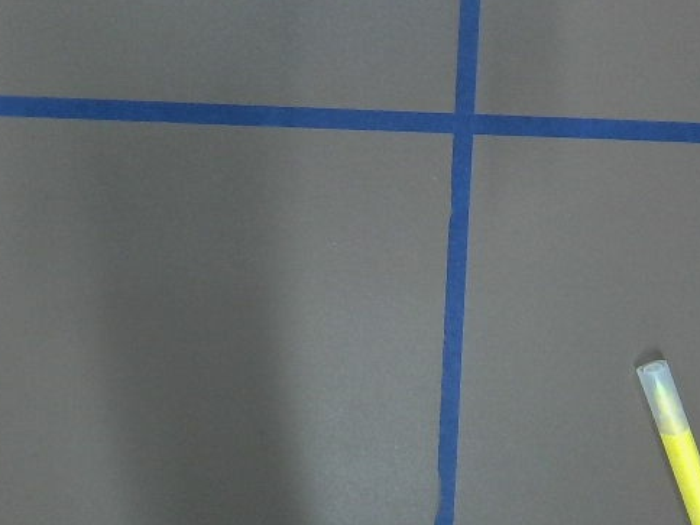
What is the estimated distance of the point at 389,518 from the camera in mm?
364

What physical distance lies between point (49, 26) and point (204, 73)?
80 mm

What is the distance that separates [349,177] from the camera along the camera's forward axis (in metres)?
0.346

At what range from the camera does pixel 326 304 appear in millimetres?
353

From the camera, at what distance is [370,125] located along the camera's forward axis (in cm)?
34.3

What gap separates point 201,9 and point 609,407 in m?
0.299

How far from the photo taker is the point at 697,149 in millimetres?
346

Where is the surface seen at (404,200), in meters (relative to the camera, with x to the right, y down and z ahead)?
(0.028, -0.033, 0.348)

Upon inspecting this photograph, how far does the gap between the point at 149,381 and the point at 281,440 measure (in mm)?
76

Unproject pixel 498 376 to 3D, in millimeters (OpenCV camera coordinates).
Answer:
(80, 62, 357)

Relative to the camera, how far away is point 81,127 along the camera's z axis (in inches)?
13.50

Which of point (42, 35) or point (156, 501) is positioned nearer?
point (42, 35)

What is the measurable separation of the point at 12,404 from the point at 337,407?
0.171m

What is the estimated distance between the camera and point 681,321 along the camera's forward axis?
0.355 meters

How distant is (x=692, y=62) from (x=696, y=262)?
0.105 m

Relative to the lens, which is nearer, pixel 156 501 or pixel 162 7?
pixel 162 7

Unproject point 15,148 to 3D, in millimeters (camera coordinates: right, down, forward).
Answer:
(-170, -58, 344)

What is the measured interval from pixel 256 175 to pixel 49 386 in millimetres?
155

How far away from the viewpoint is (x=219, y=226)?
348mm

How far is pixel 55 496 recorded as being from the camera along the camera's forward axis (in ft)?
1.185
